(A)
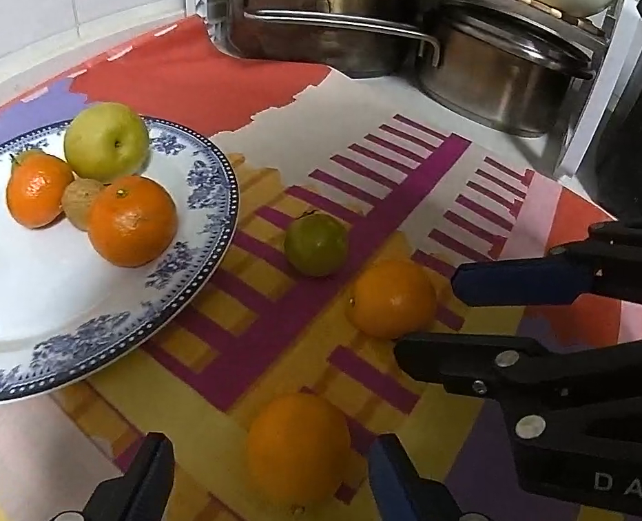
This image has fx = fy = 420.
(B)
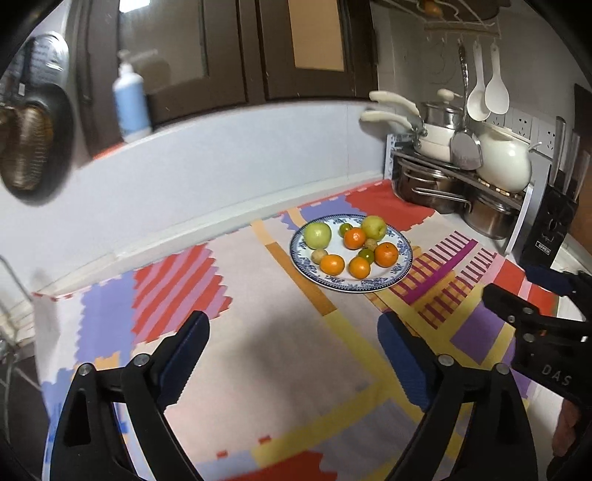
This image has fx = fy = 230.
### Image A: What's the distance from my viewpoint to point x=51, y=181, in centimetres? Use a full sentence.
From where the picture was taken, point x=51, y=181 is about 18.2 cm away.

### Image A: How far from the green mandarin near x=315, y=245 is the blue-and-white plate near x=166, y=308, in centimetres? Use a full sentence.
The blue-and-white plate near x=166, y=308 and the green mandarin near x=315, y=245 are 6.8 cm apart.

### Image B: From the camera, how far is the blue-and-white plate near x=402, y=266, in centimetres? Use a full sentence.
Along the camera's viewing axis, the blue-and-white plate near x=402, y=266 is 34.1 cm out.

